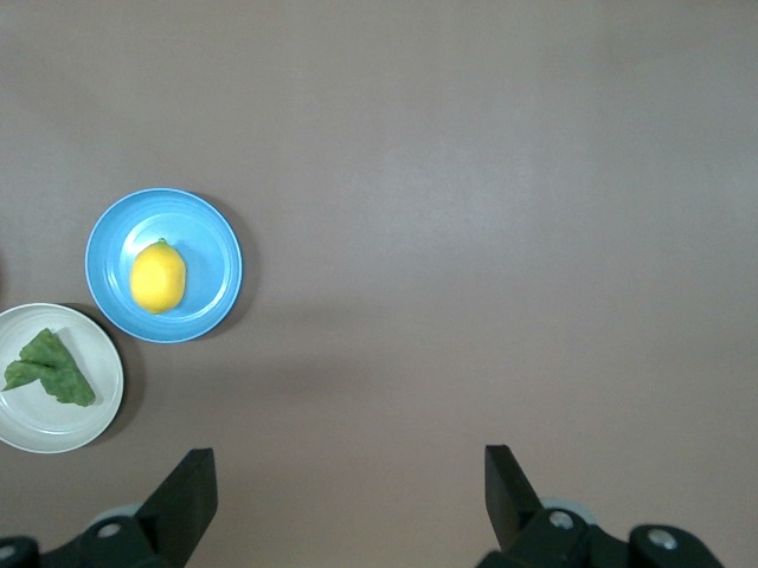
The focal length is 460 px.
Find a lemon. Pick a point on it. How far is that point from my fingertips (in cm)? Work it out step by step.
Where the fingertips would meet: pixel (351, 452), depth ≈ 16.4 cm
Lemon: pixel (159, 271), depth ≈ 54.5 cm
Forward = object depth − fingertip depth = 54.5 − 16.4 = 38.1 cm
Right of the fingertips ≈ -25.5 cm
Down from the fingertips ≈ -7.7 cm
Distance = √(forward² + right² + down²) = √(38.1² + (-25.5)² + (-7.7)²) = 46.5 cm
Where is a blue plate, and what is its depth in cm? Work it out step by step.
Position in the image: (148, 215)
Opposite edges: (85, 265), (241, 265)
Apparent size = 241 − 85 = 156 px
True size ≈ 19.6 cm
Depth = focal length × true size ÷ apparent size = 460 × 19.6 ÷ 156 = 57.8 cm
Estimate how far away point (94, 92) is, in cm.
58.5
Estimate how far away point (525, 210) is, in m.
0.609
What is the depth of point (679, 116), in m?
0.603
